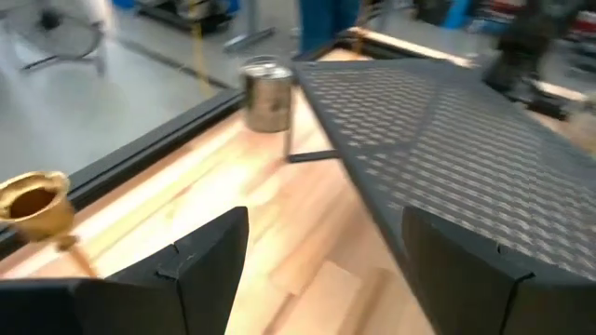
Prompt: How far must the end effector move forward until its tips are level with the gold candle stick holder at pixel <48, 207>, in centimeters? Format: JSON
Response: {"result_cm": 3.1}

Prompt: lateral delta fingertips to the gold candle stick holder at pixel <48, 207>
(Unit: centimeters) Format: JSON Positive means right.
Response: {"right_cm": -13.1}

